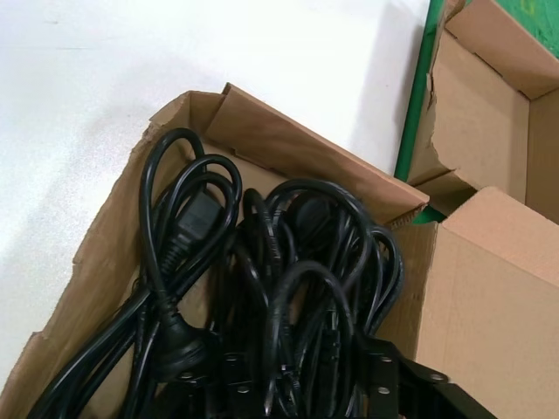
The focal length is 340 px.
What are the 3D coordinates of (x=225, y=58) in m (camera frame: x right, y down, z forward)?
(-0.047, -0.131, 0.290)

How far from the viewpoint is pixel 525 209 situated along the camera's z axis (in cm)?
28.2

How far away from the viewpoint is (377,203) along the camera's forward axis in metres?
0.281

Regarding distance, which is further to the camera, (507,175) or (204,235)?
(507,175)

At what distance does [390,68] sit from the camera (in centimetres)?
37.2

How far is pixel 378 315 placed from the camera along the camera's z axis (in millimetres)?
243

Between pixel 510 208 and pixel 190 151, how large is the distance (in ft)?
0.847

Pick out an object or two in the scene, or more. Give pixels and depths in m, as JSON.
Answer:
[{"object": "larger box", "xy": [288, 148], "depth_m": 0.248}]

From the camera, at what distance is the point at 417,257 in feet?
0.880

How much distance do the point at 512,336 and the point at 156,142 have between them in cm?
30.2

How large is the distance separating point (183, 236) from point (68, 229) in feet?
0.241

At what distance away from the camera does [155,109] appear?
0.254m

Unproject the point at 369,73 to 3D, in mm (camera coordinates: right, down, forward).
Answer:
(92, -144, 356)

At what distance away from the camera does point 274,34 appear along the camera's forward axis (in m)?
0.318

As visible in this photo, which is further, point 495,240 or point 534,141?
point 534,141

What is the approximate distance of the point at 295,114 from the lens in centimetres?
30.6

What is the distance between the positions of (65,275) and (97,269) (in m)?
0.041

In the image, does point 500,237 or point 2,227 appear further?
point 500,237
